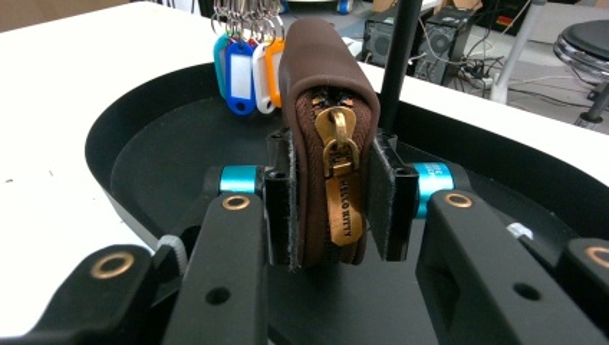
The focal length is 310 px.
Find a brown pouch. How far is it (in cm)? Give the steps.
Location: (331, 108)
Opposite edges: (293, 143), (372, 138)
Span in the image = sqrt((372 - 293)^2 + (143 - 138)^2) = 79 px
True span: about 2.5 cm
Distance from the camera = focal length * true span / span in the image = 310 * 2.5 / 79 = 9.8 cm
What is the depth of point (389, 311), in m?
0.13
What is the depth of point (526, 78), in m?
1.64
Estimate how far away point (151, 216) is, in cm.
16.7
